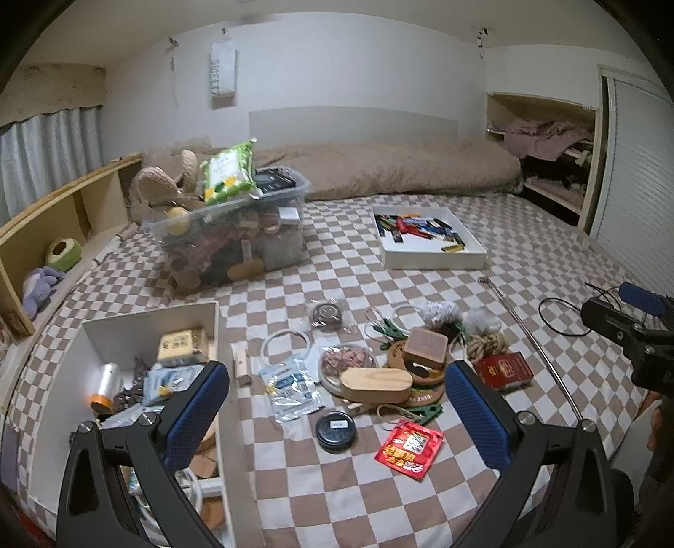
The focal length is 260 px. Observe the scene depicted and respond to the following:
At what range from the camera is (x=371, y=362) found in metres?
0.368

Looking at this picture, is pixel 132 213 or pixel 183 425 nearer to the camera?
pixel 183 425

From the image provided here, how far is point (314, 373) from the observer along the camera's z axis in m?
0.360

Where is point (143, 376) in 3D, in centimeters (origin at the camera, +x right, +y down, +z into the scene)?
(-30.9, 14.1, 31.8)

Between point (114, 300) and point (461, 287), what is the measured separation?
0.849 m

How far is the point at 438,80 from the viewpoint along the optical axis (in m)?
1.019

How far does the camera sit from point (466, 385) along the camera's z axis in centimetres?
8.8

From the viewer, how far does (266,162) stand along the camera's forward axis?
3.225 ft

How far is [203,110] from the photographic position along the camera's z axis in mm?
924

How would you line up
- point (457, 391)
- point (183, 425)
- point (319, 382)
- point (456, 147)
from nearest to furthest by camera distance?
point (183, 425)
point (457, 391)
point (319, 382)
point (456, 147)

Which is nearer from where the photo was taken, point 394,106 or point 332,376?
point 332,376

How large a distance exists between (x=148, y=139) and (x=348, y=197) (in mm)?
1101

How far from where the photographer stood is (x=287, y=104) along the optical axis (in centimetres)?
101.1

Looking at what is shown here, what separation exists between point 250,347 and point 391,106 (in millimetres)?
1340

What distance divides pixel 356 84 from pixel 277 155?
574mm

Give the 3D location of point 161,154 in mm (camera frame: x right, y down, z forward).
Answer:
(-804, -628, 883)

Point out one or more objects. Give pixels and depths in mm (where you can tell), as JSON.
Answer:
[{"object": "square wooden box", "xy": [426, 348], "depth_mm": 360}, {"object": "stuffed clear bin", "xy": [236, 236]}, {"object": "red packet", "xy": [410, 449], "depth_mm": 254}, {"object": "oval wooden box", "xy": [376, 384], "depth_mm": 302}, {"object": "white container", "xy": [148, 325], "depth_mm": 314}, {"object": "black round tin", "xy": [336, 426], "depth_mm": 282}]

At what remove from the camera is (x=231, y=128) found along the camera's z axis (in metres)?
1.019
